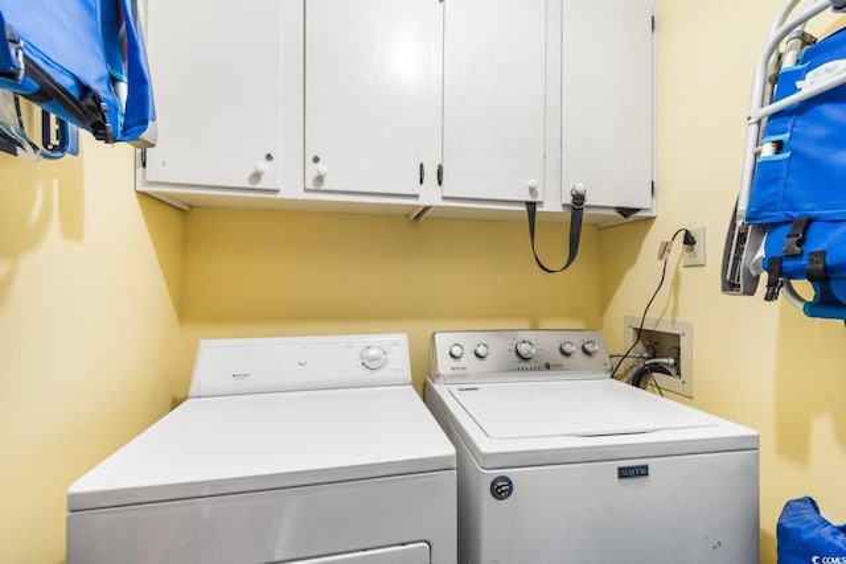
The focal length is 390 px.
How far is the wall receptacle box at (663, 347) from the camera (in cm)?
148.6
